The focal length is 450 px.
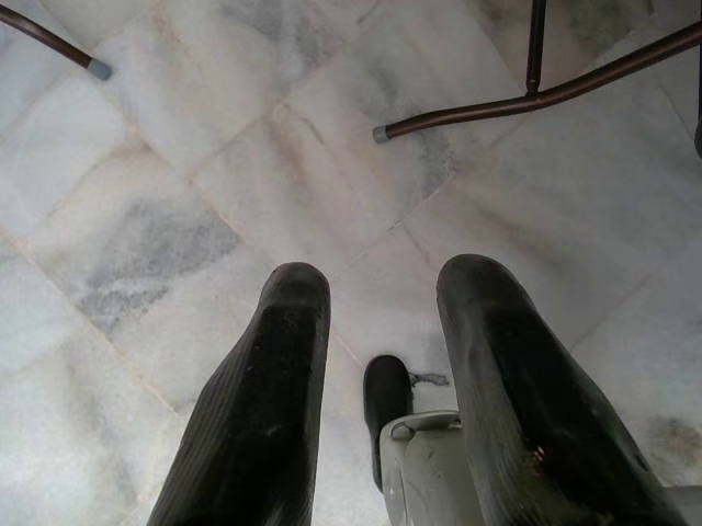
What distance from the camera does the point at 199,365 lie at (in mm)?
651

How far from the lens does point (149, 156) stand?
694 mm

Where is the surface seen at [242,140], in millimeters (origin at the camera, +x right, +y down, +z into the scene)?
(-178, -192, 701)

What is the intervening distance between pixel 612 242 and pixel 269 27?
65.4 centimetres

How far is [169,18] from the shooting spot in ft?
2.397

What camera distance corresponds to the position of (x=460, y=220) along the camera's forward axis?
691mm

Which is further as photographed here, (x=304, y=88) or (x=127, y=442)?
(x=304, y=88)

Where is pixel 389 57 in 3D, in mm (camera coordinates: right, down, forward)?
(55, -337, 729)

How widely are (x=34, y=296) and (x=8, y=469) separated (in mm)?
246

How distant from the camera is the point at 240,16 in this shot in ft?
2.408

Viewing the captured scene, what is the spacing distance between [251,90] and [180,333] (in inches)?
15.66

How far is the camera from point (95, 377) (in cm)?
64.7

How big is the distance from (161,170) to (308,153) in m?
0.230

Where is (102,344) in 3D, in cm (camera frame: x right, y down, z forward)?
(-37.5, 12.1, 65.3)

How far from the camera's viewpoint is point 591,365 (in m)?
0.666

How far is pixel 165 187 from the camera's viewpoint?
2.254 ft

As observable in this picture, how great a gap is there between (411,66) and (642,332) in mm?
553

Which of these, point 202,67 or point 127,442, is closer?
point 127,442

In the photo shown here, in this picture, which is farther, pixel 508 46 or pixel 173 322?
pixel 508 46

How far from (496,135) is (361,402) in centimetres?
46.8

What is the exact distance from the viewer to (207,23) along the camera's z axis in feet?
2.398
